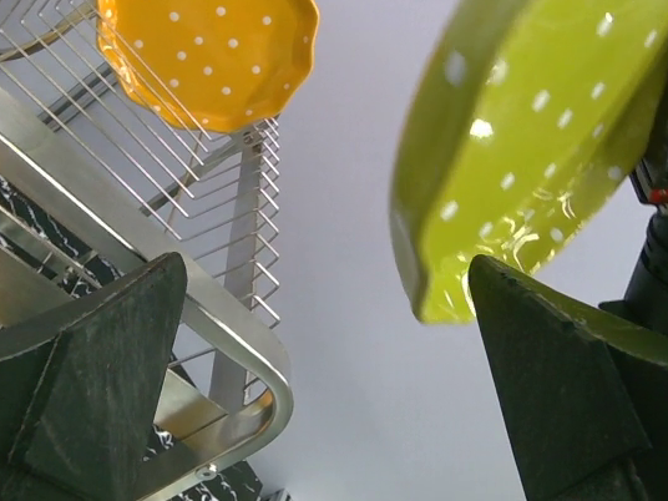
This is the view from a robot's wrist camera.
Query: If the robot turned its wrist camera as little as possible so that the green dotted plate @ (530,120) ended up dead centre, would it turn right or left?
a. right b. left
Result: a.
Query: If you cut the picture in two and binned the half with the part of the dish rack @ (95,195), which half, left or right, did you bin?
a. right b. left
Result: b.
